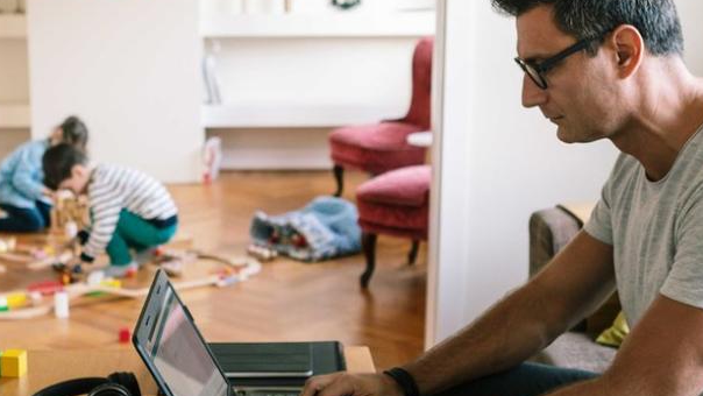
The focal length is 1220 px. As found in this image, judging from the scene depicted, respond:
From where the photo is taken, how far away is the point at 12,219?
5.66 meters

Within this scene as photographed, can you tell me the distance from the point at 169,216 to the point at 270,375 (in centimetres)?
314

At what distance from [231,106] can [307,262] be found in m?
2.25

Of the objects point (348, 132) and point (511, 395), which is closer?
point (511, 395)

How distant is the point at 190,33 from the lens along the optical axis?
697cm

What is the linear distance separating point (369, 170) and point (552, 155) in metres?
2.58

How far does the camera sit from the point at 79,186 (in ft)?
15.9

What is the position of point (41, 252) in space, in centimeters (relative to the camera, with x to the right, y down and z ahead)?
(-132, 23, 518)

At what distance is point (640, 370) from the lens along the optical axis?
1.52m

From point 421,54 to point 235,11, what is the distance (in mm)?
1726

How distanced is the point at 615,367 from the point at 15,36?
20.1 feet

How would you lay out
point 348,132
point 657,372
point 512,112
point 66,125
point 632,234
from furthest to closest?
point 348,132, point 66,125, point 512,112, point 632,234, point 657,372

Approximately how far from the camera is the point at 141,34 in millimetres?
6950

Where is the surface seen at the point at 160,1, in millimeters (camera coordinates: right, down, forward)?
(-1083, -1108, 6940)

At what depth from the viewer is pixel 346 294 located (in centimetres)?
461

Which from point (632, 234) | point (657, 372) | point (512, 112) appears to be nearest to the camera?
point (657, 372)

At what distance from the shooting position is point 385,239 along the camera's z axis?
18.5 ft

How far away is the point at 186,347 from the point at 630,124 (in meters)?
0.69

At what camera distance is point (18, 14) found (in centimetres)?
716

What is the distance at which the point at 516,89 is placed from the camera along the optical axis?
3381 millimetres

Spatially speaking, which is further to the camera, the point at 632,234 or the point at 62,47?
the point at 62,47

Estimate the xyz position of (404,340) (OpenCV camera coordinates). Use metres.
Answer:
(0.17, 0.47, 3.98)

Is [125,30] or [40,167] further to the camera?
[125,30]
